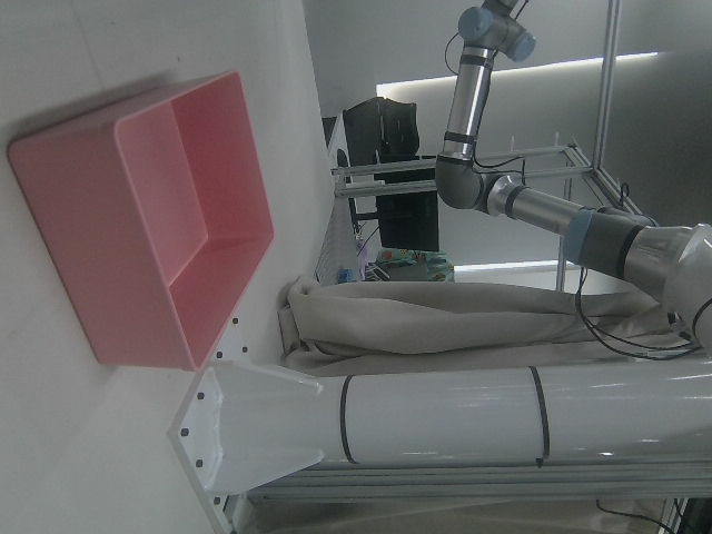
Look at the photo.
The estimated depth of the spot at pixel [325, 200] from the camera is 67.6 in.
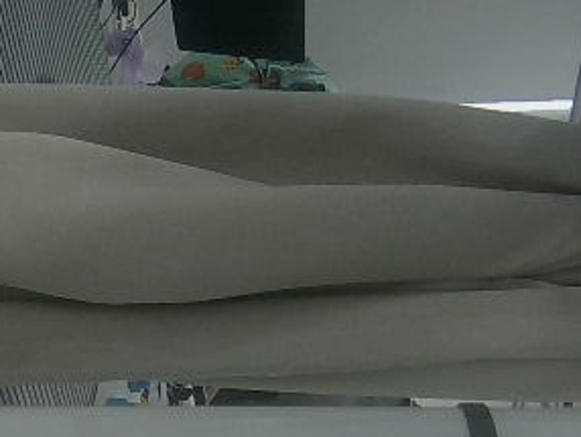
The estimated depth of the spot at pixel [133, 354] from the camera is 24.7 in.
